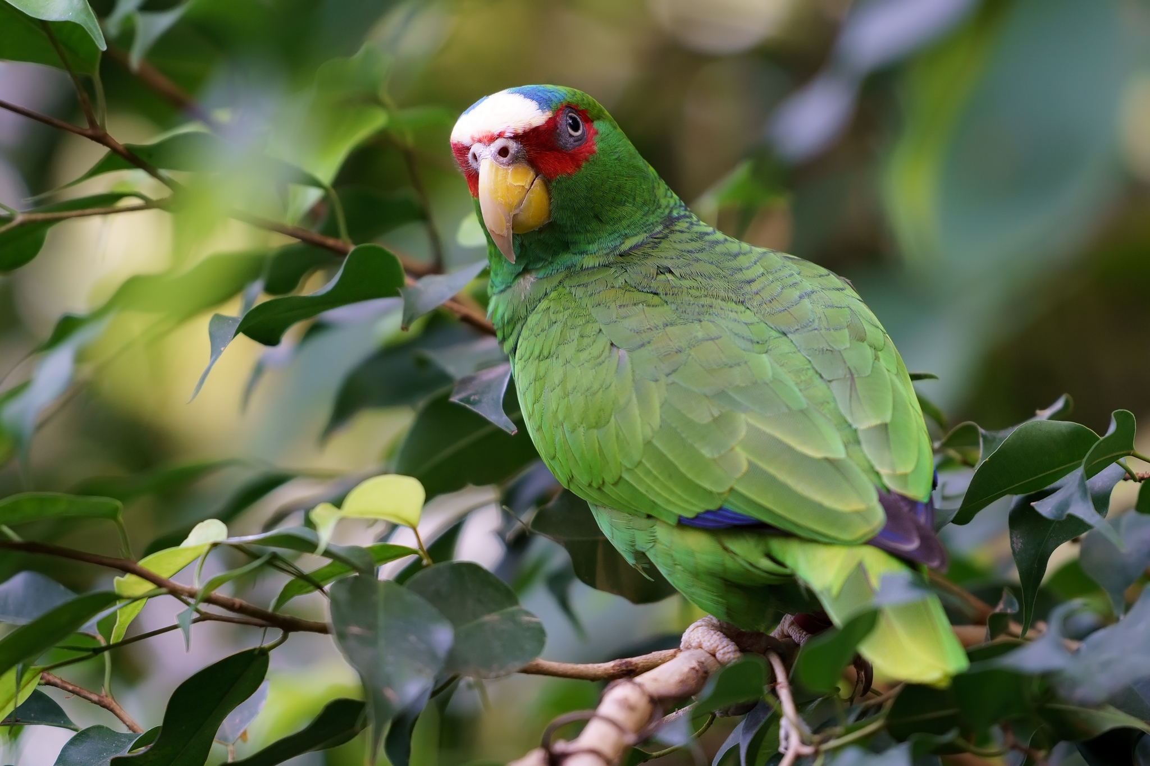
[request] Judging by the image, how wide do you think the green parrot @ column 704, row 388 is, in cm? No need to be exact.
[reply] 11 centimetres, roughly.
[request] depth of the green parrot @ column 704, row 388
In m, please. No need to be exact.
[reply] Roughly 0.43 metres from the viewpoint.
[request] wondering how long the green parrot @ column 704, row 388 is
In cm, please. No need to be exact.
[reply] around 25 centimetres
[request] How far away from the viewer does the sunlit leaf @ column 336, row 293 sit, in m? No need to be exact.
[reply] Estimated at 0.45 metres.
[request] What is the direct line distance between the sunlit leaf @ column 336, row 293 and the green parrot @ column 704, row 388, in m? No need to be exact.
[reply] I get 0.13 metres.
